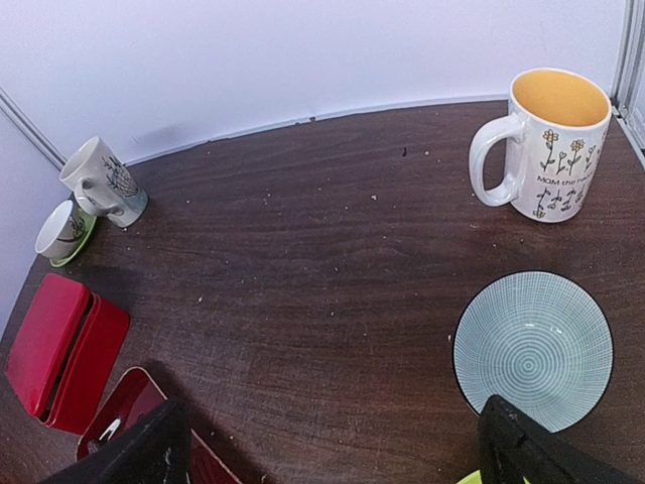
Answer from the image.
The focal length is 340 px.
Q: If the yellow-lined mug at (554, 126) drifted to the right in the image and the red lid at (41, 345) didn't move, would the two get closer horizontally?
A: no
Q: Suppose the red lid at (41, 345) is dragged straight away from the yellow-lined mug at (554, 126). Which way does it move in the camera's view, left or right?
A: left
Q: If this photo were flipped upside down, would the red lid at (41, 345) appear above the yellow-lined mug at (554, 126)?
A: yes
